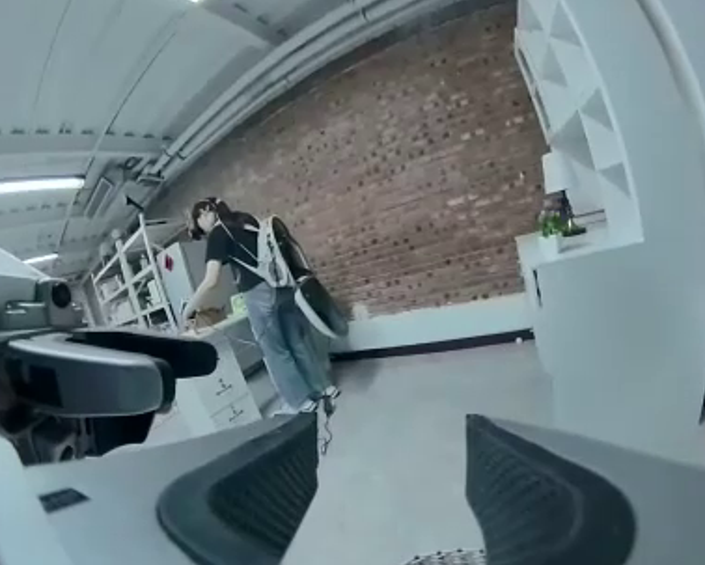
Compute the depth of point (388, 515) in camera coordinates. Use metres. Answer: 0.866 metres
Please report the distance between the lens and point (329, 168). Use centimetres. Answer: 221.7 centimetres
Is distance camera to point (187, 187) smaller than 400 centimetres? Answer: Yes
